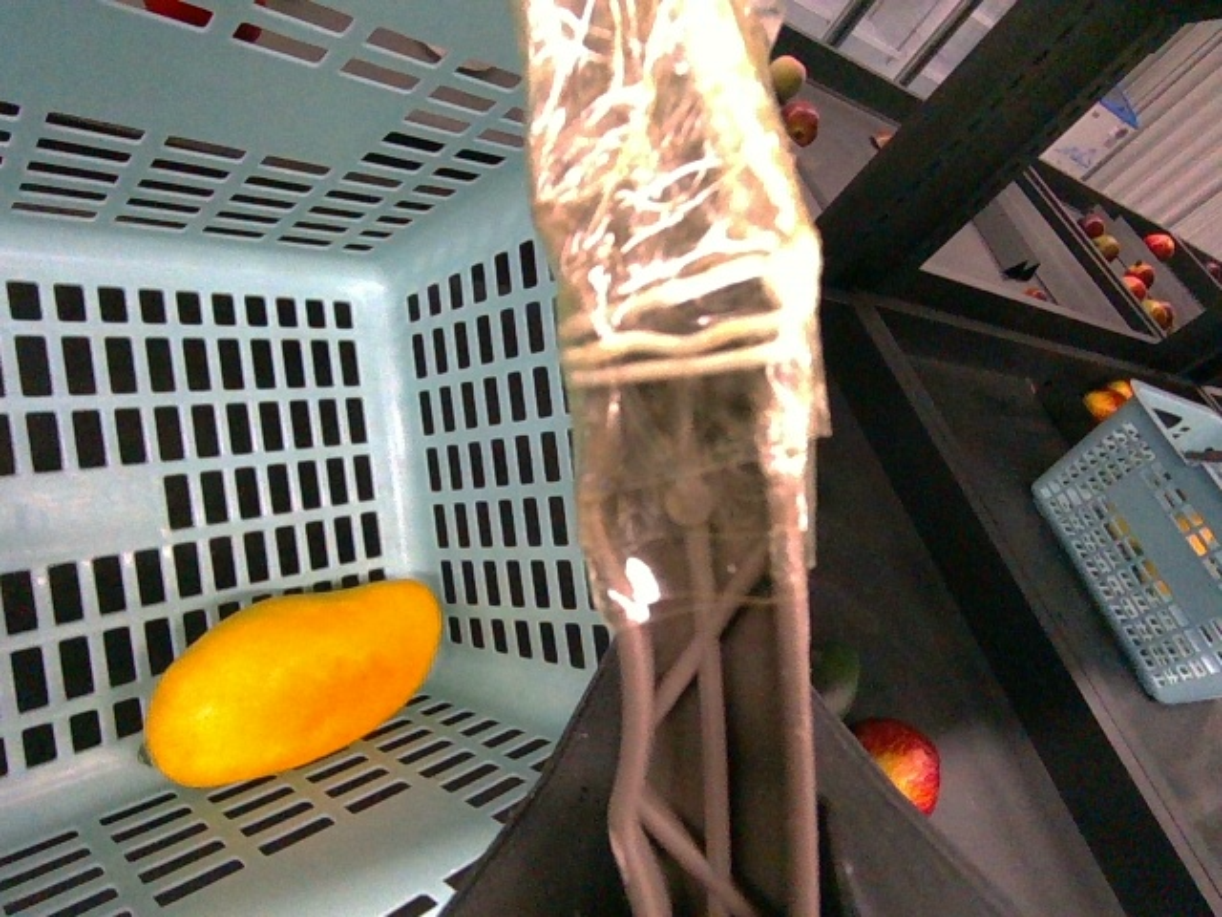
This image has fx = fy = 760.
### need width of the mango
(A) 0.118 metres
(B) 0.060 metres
B

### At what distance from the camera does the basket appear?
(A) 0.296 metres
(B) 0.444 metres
A

